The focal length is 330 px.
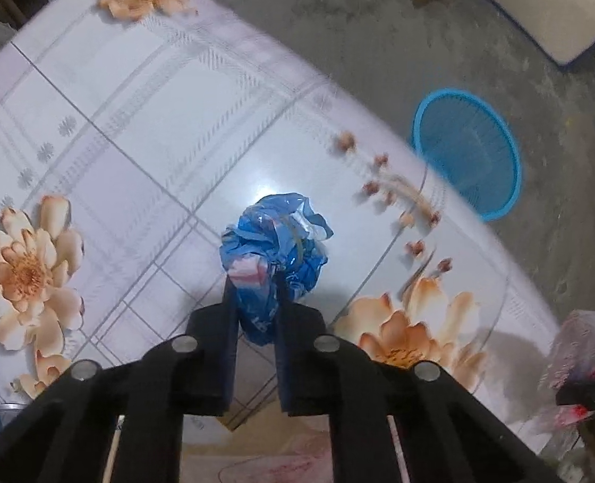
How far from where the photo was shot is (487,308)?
18.7 cm

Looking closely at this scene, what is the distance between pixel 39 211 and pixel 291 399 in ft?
0.641

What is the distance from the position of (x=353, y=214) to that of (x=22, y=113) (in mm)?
248

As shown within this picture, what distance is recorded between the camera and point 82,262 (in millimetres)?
161

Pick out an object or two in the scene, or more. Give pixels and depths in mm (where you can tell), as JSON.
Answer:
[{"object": "blue mesh basket", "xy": [467, 154]}, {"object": "floral tablecloth", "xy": [128, 120], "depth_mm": 174}, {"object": "crumpled blue plastic wrapper", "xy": [273, 258], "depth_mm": 112}]

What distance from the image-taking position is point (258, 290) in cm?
10.8

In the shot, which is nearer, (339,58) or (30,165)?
(30,165)

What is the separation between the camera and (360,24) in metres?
0.766

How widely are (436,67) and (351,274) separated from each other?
868 millimetres

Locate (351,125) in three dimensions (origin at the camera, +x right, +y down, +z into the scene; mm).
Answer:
(36, -74, 199)

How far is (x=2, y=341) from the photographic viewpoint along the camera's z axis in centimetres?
14.4

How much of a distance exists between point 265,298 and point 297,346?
0.032 m

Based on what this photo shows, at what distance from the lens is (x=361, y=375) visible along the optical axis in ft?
0.223

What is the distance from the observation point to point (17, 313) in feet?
0.491

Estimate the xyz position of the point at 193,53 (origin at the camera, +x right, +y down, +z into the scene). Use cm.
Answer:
(-6.8, -12.6, 18.4)

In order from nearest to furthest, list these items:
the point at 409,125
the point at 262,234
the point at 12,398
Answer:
the point at 262,234 → the point at 12,398 → the point at 409,125

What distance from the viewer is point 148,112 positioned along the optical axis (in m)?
0.176

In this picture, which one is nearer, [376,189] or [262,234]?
[262,234]
